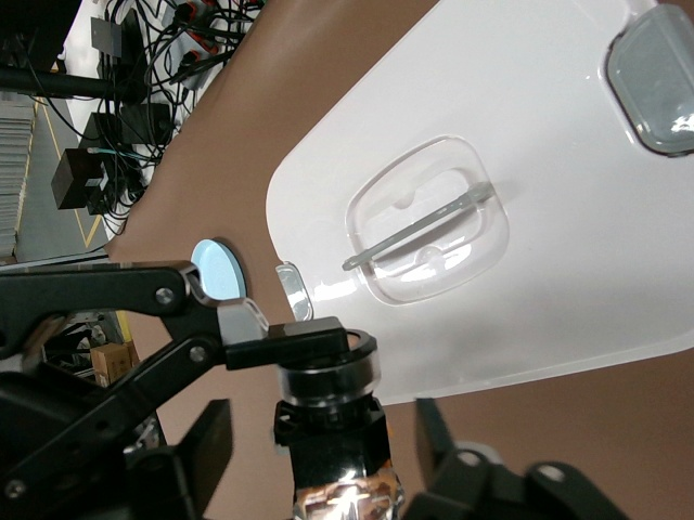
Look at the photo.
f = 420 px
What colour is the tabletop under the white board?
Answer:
Brown
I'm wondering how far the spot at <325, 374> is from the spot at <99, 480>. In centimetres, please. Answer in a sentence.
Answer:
The straight-line distance between the spot at <99, 480> and the spot at <325, 374> is 9.9 cm.
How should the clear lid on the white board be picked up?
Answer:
Grip it gently by the edges
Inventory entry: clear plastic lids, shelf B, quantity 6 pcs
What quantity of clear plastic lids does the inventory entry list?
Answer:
6 pcs
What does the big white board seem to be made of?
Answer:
It seems to be made of smooth, glossy plastic.
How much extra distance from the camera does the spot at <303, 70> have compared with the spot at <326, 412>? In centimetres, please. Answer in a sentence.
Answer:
Along the viewing axis, the spot at <303, 70> lies beyond the spot at <326, 412> by 39.7 cm.
